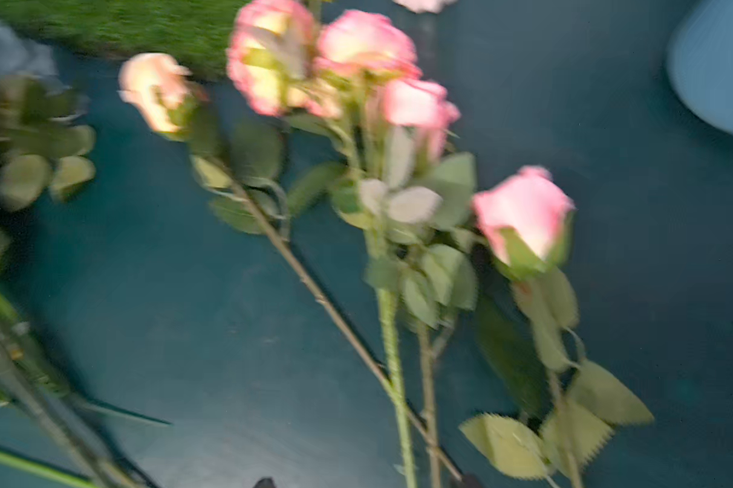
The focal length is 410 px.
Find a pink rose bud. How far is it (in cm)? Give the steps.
Position in the image: (529, 205)
Edges: (506, 180), (549, 255)
Apparent size = sqrt((549 - 506)**2 + (255 - 180)**2) = 86 px
Actual size ~ 4.8 cm
Depth = focal length * actual size / apparent size = 410 * 4.8 / 86 = 22.9 cm
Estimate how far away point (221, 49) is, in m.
0.346
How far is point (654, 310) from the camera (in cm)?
25.2
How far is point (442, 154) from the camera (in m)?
0.299
